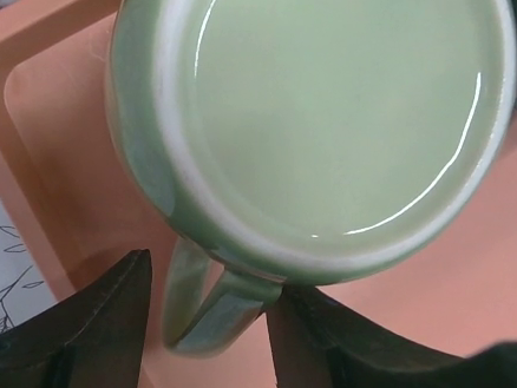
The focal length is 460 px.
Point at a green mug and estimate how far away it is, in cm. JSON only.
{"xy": [312, 72], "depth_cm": 8.3}
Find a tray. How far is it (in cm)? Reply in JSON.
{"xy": [506, 274], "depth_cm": 20.8}
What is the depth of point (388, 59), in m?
0.085
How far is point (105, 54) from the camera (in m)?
0.156
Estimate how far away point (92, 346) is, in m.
0.085
